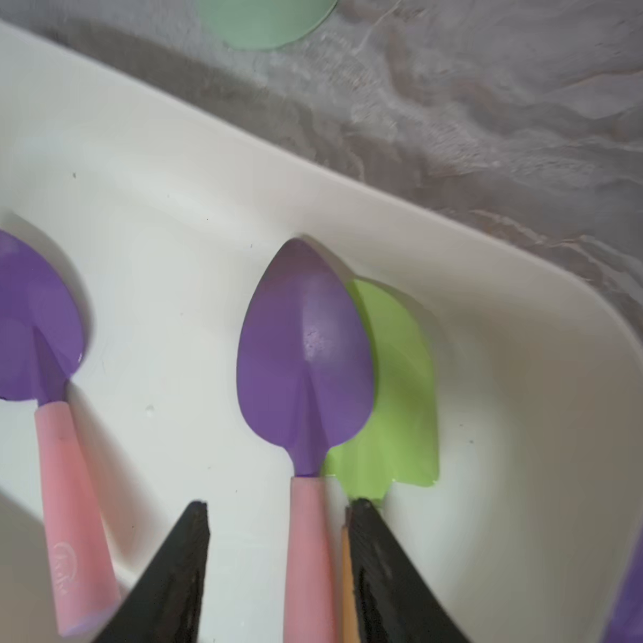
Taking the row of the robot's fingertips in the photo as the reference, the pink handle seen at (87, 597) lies below it.
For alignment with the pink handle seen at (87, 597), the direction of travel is left.
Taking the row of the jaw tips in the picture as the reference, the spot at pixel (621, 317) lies above it.
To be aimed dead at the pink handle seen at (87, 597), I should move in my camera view down.
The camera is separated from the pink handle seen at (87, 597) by 17 centimeters.
